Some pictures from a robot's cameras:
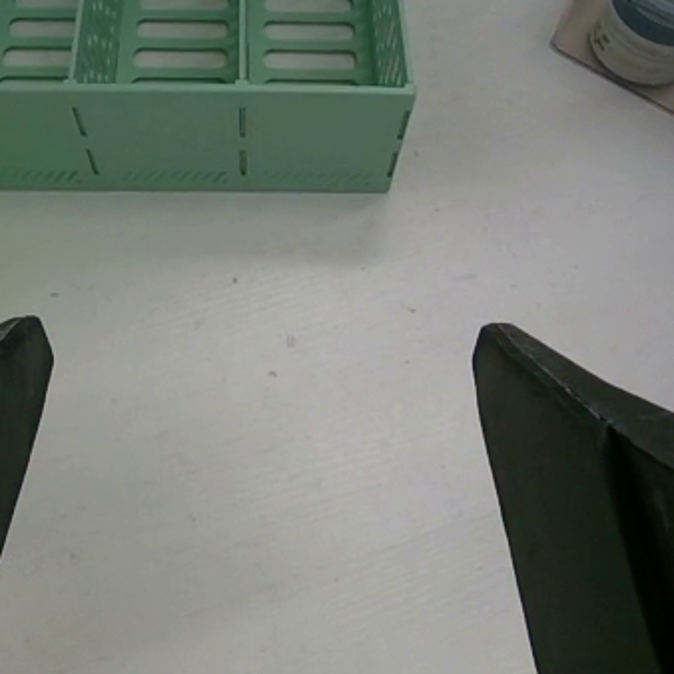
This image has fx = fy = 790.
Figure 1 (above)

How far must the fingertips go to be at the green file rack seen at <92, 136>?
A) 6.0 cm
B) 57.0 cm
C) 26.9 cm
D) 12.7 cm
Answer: C)
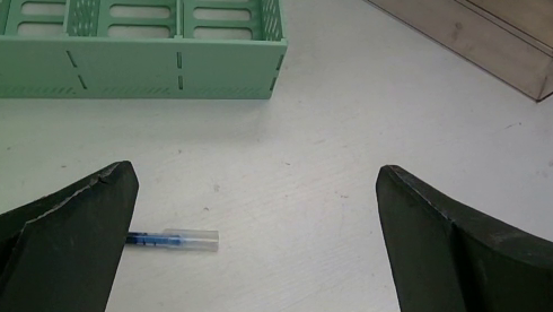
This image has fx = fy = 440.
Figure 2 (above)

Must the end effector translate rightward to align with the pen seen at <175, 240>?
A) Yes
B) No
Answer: B)
